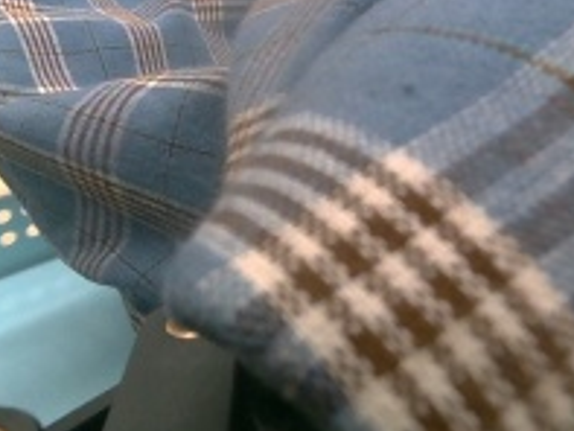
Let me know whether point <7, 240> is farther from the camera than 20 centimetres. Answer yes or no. Yes.
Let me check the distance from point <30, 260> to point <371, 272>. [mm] Approximately 338 millimetres.
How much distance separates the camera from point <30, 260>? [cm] Around 35.8 centimetres.
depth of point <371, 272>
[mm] I'd say 58 millimetres.
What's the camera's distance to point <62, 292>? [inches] I'd estimate 13.7 inches.
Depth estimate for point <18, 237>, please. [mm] Its depth is about 345 millimetres.
